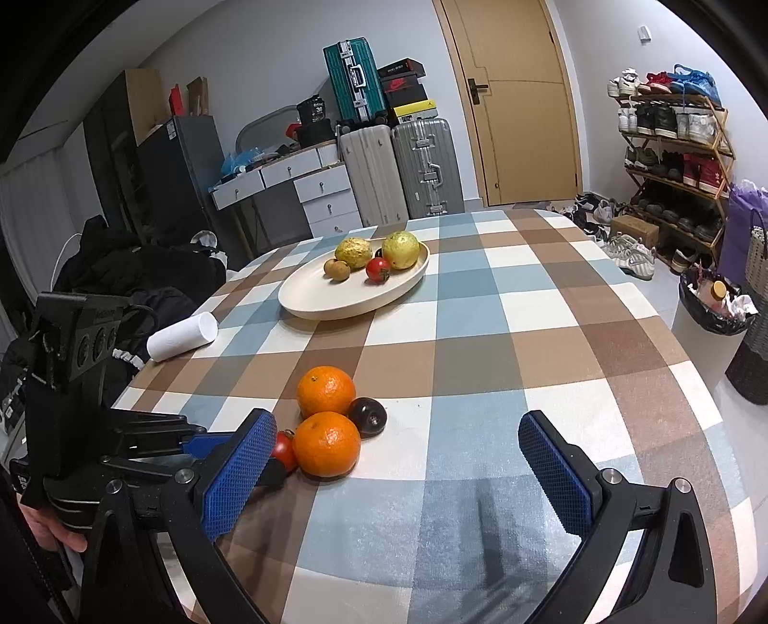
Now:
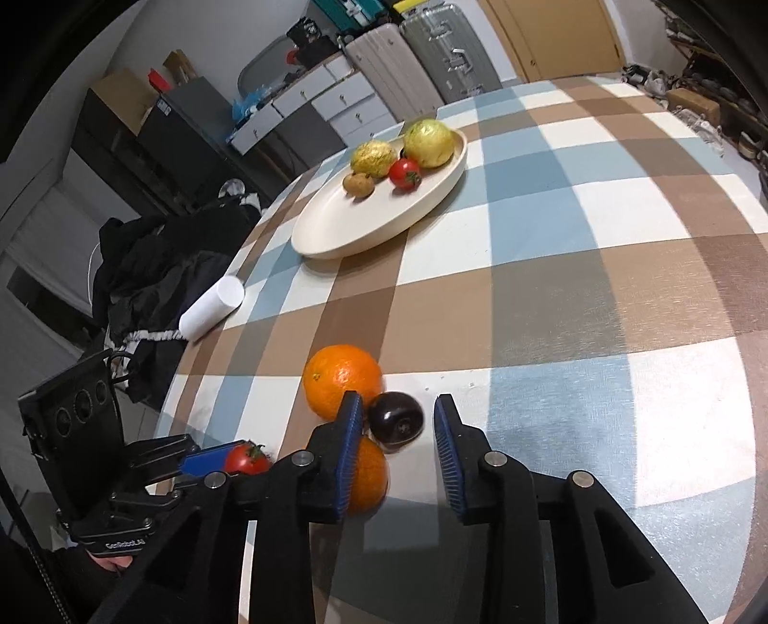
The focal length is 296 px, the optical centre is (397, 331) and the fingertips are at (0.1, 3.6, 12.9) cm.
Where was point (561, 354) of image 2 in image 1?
[480, 389]
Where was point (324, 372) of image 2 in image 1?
[321, 376]
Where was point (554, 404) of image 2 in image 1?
[474, 417]
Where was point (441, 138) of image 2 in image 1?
[411, 247]
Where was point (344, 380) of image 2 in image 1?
[333, 386]
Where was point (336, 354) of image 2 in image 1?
[329, 372]
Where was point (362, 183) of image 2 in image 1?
[342, 269]
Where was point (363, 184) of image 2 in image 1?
[342, 270]
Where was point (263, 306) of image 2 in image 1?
[238, 346]
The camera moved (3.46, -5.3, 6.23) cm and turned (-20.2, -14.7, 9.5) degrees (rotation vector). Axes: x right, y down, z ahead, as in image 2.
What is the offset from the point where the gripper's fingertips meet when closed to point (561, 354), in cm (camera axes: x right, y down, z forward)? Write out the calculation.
Same point in image 1: (480, 389)
Lens distortion: significant, but it mostly cancels in the depth
Without the rotation = (480, 389) rotated by (20.2, 14.7, -9.5) degrees = (572, 261)
Parallax in y = 261 - 354 = -93 px
Pixels from centre = 261 - 331 = -70 px
Depth = (focal length · move down - pixels from centre · move ahead) / parallax = (296 · (-5.3) - (-70) · 6.23) / (-93) = (-1568.8 - (-436.1)) / (-93) = -1132.7 / (-93) = 12.2 cm
Right of the camera ≈ 7.6 cm
Down from the camera ≈ 1.0 cm
Offset = (right, down, depth) - fingertips = (7.6, 1.0, 12.2) - (0.1, 3.6, 12.9) = (7.5, -2.6, -0.7) cm
Between the fingers? no
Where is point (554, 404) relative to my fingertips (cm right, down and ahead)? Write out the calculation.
Same point in image 1: (474, 417)
Lens distortion: significant, but it mostly cancels in the depth
Without the rotation = (474, 417) rotated by (20.2, 14.7, -9.5) degrees = (565, 292)
Parallax in y = 292 - 404 = -112 px
Pixels from centre = 292 - 331 = -39 px
Depth = (focal length · move down - pixels from centre · move ahead) / parallax = (296 · (-5.3) - (-39) · 6.23) / (-112) = (-1568.8 - (-242.97)) / (-112) = -1325.83 / (-112) = 11.8 cm
Right of the camera ≈ 7.1 cm
Down from the camera ≈ 3.3 cm
Offset = (right, down, depth) - fingertips = (7.1, 3.3, 11.8) - (0.1, 3.6, 12.9) = (7.0, -0.3, -1.1) cm
Between the fingers? no
